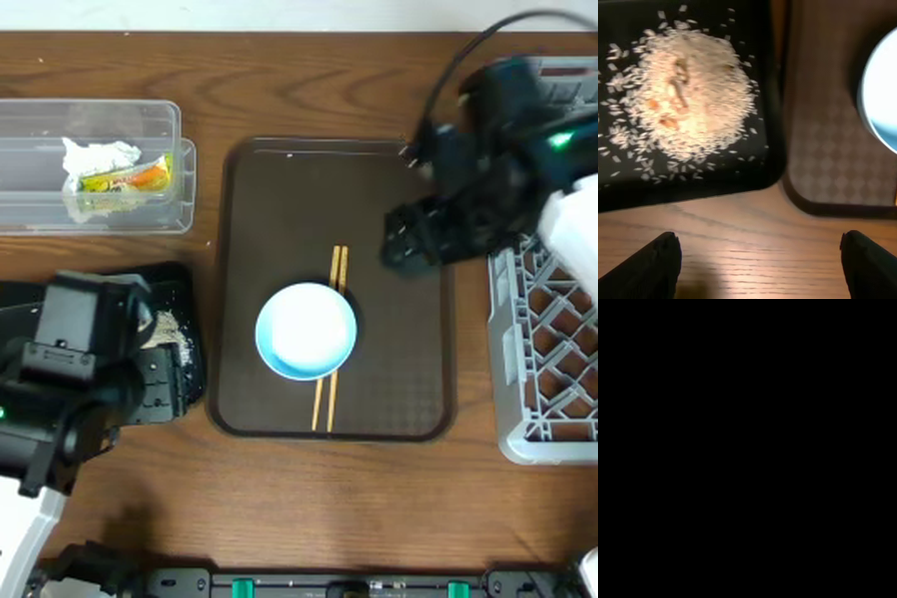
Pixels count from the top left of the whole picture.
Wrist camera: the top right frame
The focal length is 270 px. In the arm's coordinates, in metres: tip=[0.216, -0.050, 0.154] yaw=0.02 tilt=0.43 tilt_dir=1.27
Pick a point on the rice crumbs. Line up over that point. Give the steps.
Rice crumbs: at (686, 92)
Spot straight below the gripper: (733, 177)
Error right in the image ~ -0.043 m
Error up in the image ~ 0.078 m
Image right, in the arm's axes = (cos(yaw), sin(yaw)) = (cos(0.02), sin(0.02)) = (1.000, 0.020)
Image up, in the arm's axes = (-sin(yaw), cos(yaw)) = (-0.020, 1.000)
Move = error right * image right + error up * image up = -0.043 * (1.000, 0.020) + 0.078 * (-0.020, 1.000) = (-0.045, 0.077) m
New position = tip + move = (0.216, -0.050) + (-0.045, 0.077) = (0.171, 0.027) m
Length of the move = sqrt((-0.045)**2 + 0.077**2) = 0.089 m
Lined up before the move (within 0.02 m)? 0.089 >= 0.02, so no
